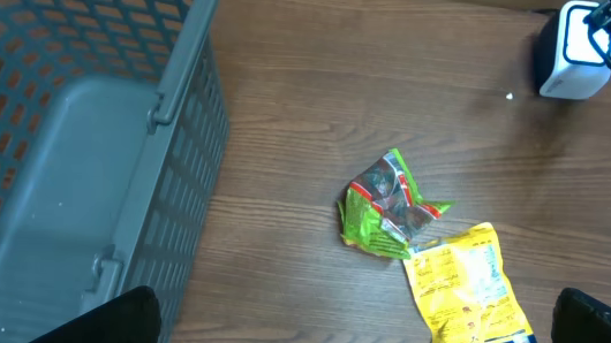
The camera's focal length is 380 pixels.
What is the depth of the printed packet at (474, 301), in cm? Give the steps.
Physical size ≈ 12.4 cm
Edge pixels: (424, 320), (511, 288)
Size in pixels = √((511 - 424)² + (320 - 288)²) = 93 px
Depth = focal length · physical size / size in pixels = 380 · 12.4 / 93 = 50.7 cm
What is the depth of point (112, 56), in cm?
46.4
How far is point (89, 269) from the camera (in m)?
0.448
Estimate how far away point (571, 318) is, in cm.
8.2
